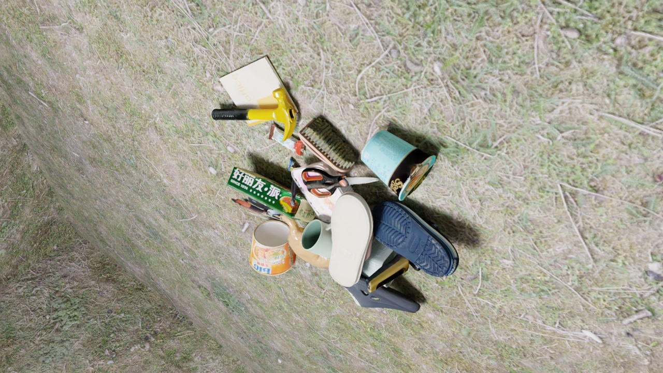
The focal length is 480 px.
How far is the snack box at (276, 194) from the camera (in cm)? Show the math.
Edge pixels: (231, 173), (315, 217)
Actual size across the line of sight ~ 25.8 cm
Size in the image = sqrt((315 - 231)**2 + (217 - 173)**2) = 95 px
Depth = focal length * actual size / size in the image = 480 * 25.8 / 95 = 130.4 cm
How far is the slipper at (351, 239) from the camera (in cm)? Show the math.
Edge pixels: (353, 192), (348, 286)
Actual size across the line of sight ~ 22.7 cm
Size in the image = sqrt((353 - 348)**2 + (286 - 192)**2) = 94 px
Depth = focal length * actual size / size in the image = 480 * 22.7 / 94 = 115.9 cm
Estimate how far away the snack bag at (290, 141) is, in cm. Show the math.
Edge pixels: (270, 130), (304, 149)
Actual size across the line of sight ~ 9.9 cm
Size in the image = sqrt((304 - 270)**2 + (149 - 130)**2) = 39 px
Depth = focal length * actual size / size in the image = 480 * 9.9 / 39 = 121.8 cm
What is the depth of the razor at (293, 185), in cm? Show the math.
Edge pixels: (293, 157), (291, 205)
Actual size across the line of sight ~ 12.3 cm
Size in the image = sqrt((293 - 291)**2 + (205 - 157)**2) = 48 px
Depth = focal length * actual size / size in the image = 480 * 12.3 / 48 = 123.0 cm
